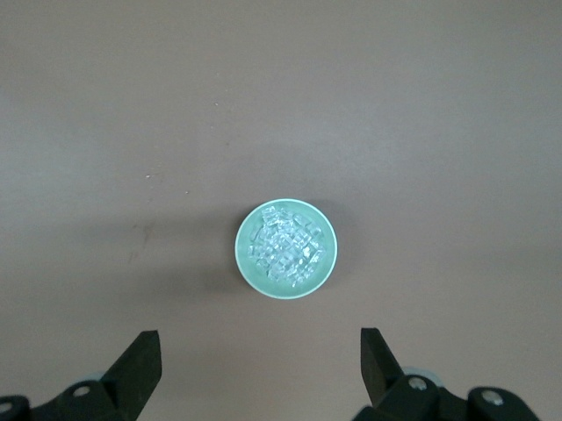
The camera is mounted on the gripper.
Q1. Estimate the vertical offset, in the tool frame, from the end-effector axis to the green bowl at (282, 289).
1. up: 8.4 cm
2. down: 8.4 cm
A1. 2

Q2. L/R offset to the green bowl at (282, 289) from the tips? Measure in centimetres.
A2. Right: 1.3 cm.

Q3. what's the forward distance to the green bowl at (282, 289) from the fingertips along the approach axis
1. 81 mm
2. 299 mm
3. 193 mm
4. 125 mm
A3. 2

